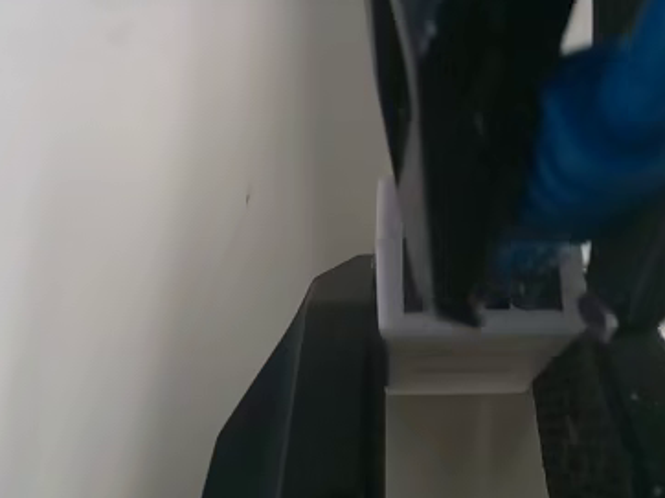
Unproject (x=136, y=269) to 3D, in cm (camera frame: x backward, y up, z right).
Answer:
(-11.2, -0.3, -2.9)

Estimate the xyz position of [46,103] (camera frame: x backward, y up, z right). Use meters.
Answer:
(-0.123, 0.024, -0.047)

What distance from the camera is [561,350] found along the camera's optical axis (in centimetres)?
7.7

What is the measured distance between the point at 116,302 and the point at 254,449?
5.4 centimetres

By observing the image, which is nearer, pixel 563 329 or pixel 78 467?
pixel 563 329

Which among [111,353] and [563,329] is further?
[111,353]

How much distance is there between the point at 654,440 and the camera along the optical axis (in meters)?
0.062

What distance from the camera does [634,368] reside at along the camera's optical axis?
0.069 meters

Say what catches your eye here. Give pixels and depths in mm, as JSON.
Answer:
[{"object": "tabletop", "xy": [28, 138], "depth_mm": 121}]

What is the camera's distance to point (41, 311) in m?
0.112

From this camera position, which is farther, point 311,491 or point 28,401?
point 28,401

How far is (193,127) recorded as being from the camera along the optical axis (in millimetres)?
119

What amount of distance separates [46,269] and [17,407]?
20 millimetres

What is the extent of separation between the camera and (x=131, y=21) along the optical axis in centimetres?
12.6

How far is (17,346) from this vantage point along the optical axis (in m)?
0.110

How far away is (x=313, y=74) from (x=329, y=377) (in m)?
0.066

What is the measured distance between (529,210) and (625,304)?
0.034 ft

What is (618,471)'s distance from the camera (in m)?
0.063
